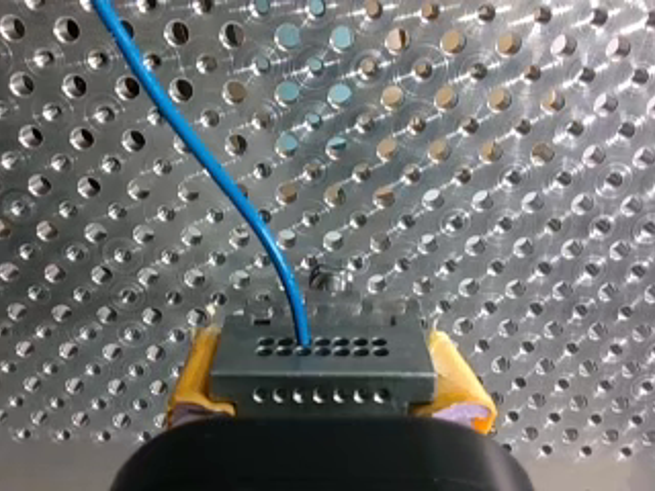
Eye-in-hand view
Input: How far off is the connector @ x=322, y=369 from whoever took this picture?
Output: About 113 mm.
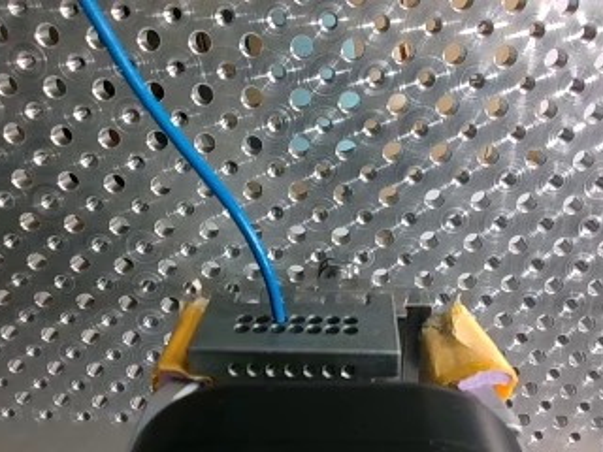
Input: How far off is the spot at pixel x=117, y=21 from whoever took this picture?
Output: About 227 mm.
